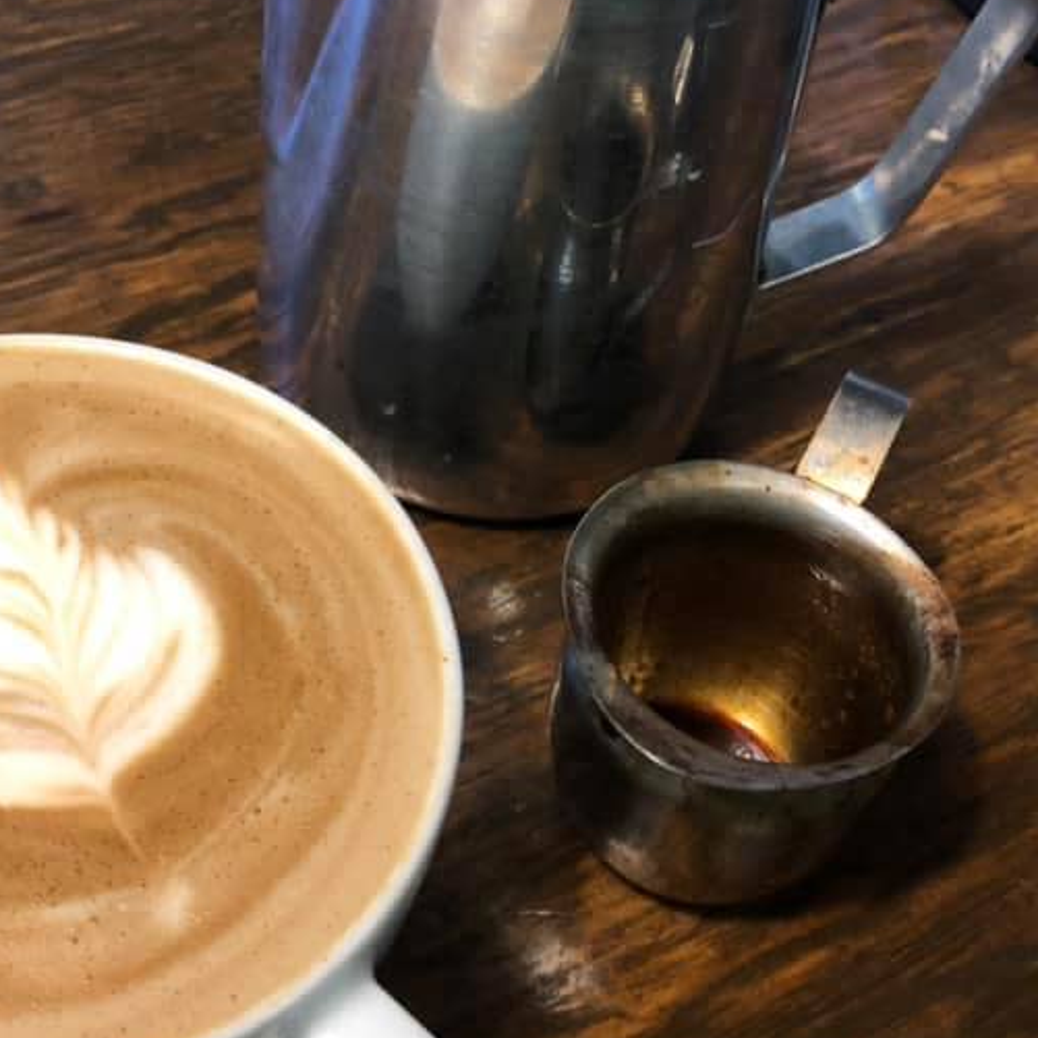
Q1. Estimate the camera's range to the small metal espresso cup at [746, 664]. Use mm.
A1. 399 mm

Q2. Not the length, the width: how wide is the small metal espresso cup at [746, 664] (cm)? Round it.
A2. 6 cm

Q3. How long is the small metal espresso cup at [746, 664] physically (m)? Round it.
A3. 0.08 m

